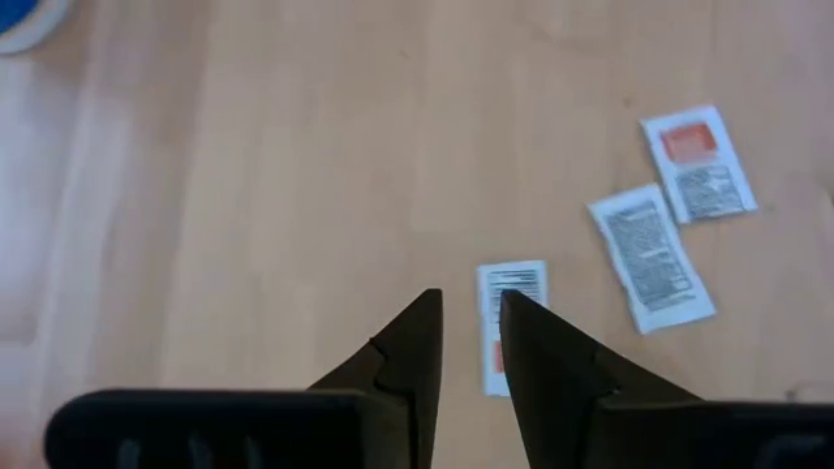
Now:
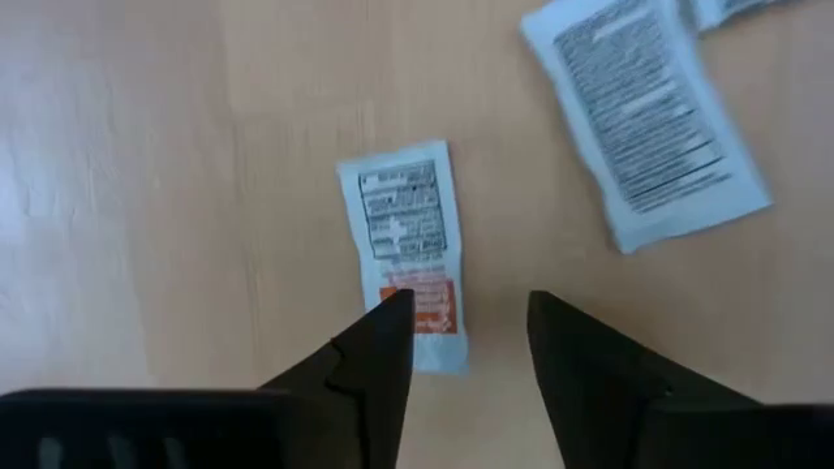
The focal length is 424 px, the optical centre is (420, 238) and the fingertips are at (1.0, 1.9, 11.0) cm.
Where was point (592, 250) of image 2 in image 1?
[623, 330]
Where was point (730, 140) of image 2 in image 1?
[695, 278]
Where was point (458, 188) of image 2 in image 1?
[550, 286]
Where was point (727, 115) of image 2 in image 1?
[693, 266]
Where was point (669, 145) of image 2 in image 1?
[664, 277]
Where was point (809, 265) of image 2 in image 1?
[738, 349]
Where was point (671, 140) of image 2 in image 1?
[665, 274]
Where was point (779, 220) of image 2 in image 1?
[721, 323]
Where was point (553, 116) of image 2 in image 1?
[604, 255]
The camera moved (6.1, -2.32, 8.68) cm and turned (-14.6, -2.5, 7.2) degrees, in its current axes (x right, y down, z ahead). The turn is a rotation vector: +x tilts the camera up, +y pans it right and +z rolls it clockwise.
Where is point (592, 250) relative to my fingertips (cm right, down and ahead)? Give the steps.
In image 1: (623, 330)
Lens distortion: small
Without the rotation = (623, 330) rotated by (14.6, 2.5, -7.2) degrees = (646, 194)
Parallax in y = 194 - 250 = -56 px
Pixels from centre = 194 - 238 = -44 px
Depth = (focal length · move down - pixels from centre · move ahead) / parallax = (424 · (-2.32) - (-44) · 8.68) / (-56) = (-983.68 - (-381.92)) / (-56) = -601.76 / (-56) = 10.7 cm
Right of the camera = (x - centre x) · depth / focal length = (592 - 420) · 10.7 / 424 = 4.3 cm
Down from the camera = (y - centre y) · depth / focal length = (250 - 238) · 10.7 / 424 = 0.3 cm
From the fingertips = (right, down, depth) - fingertips = (4.3, 0.3, 10.7) - (1.0, 1.9, 11.0) = (3.3, -1.6, -0.3) cm
Between the fingers? maybe
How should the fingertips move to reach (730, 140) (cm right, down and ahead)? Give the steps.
In image 1: (695, 278)
Lens distortion: small
Without the rotation = (695, 278) rotated by (14.6, 2.5, -7.2) degrees = (724, 131)
Parallax in y = 131 - 140 = -9 px, too small to triangulate
Depth by eye ≈ 9.9 cm
Right of the camera = (x - centre x) · depth / focal length = (730 - 420) · 9.9 / 424 = 7.2 cm
Down from the camera = (y - centre y) · depth / focal length = (140 - 238) · 9.9 / 424 = -2.3 cm
From the fingertips = (right, down, depth) - fingertips = (7.2, -2.3, 9.9) - (1.0, 1.9, 11.0) = (6.2, -4.2, -1.1) cm
Between the fingers? no
